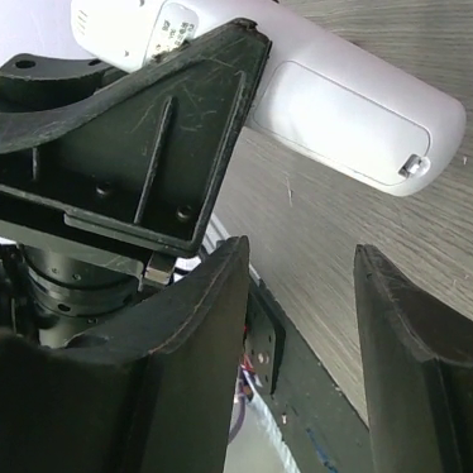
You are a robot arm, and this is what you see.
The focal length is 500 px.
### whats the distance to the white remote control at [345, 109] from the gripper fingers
About 2.0 in.

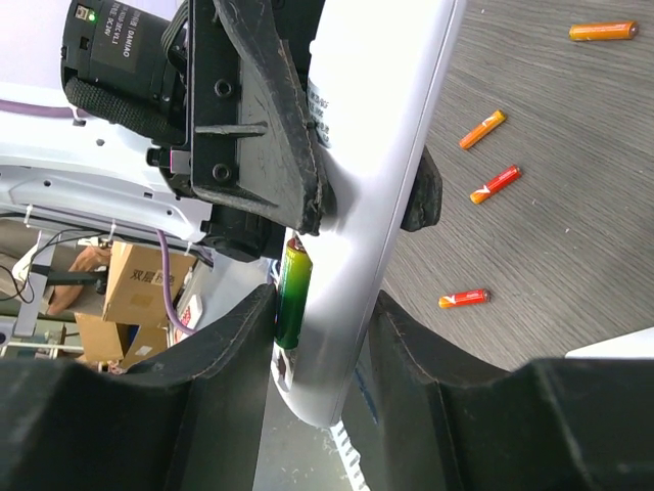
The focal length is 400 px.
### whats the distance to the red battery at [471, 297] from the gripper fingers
About 7.9 in.

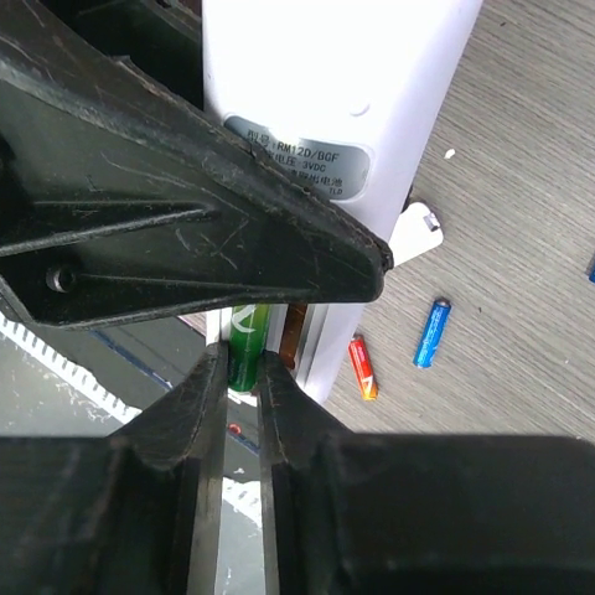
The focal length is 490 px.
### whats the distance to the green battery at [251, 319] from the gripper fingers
About 1.0 in.

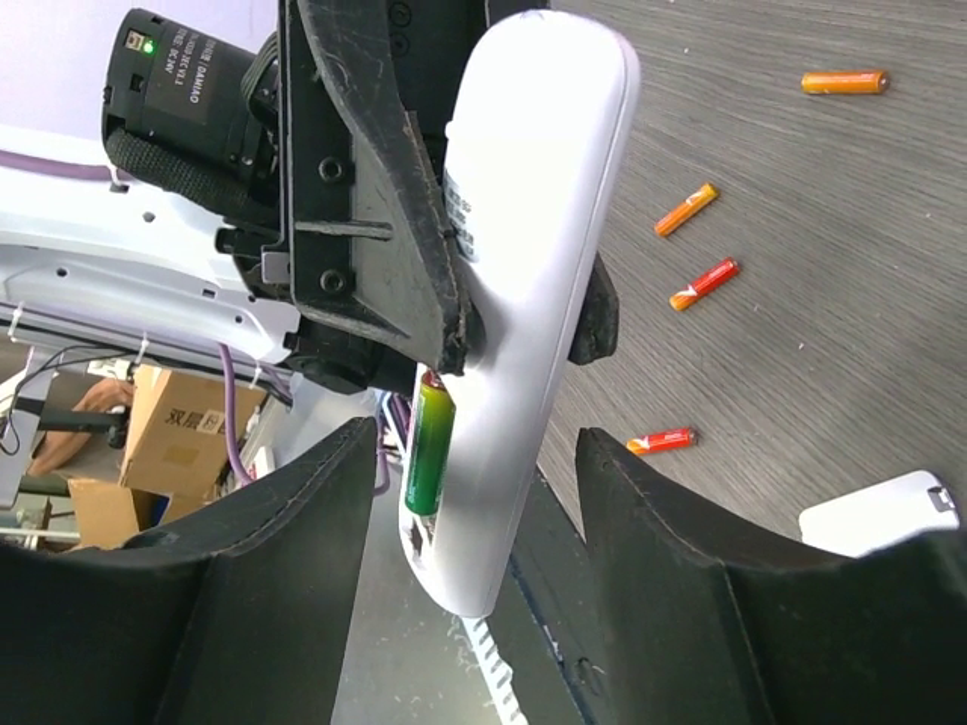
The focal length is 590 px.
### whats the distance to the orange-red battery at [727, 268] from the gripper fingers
About 9.4 in.

